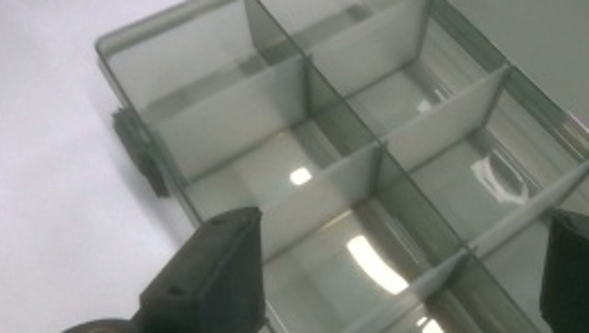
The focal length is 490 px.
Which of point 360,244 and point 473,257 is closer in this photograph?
point 473,257

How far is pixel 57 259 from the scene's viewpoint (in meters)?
0.202

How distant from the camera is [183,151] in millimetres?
197

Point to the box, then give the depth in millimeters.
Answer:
(221, 129), 200 millimeters

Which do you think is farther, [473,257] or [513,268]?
[513,268]

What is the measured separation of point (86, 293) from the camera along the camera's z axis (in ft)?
0.637

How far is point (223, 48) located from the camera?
235 mm

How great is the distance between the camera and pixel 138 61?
0.214 metres

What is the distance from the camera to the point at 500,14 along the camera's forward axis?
0.251m

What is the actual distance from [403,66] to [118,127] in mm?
130

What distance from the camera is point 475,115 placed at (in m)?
0.202

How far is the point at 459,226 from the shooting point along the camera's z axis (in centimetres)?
19.6

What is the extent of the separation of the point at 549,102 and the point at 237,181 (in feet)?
0.425

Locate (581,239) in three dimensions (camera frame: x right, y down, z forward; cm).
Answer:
(4.9, 1.2, 7.8)

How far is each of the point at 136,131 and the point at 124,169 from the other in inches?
1.66

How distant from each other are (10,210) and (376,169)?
0.494 ft

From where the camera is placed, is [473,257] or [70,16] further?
[70,16]

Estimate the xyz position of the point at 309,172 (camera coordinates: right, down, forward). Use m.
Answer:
(0.007, 0.003, 0.214)
